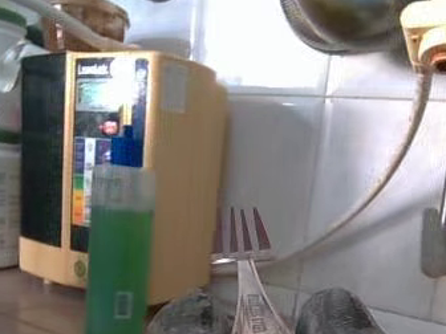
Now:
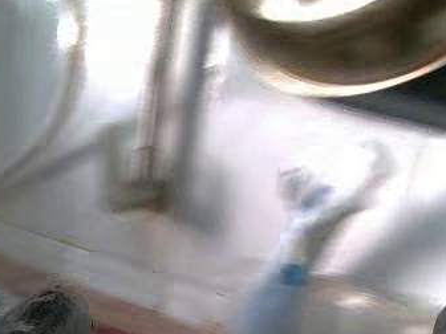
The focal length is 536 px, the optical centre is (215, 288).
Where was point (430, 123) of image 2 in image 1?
out of view
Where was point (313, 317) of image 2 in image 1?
out of view
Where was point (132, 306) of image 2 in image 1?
out of view
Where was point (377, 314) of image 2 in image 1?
out of view
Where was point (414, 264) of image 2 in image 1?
out of view
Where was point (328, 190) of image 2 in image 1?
out of view
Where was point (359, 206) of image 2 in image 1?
out of view
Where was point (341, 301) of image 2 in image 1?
out of view
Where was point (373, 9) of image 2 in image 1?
out of view
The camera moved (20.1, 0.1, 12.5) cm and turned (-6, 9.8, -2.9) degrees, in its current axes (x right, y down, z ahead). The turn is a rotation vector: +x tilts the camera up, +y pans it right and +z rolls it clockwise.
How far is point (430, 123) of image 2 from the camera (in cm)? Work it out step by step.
In image 1: out of view, so can't triangulate
Depth by eye: about 38.0 cm
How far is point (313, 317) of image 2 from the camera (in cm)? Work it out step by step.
In image 1: out of view, so can't triangulate
Depth by eye: about 34.6 cm
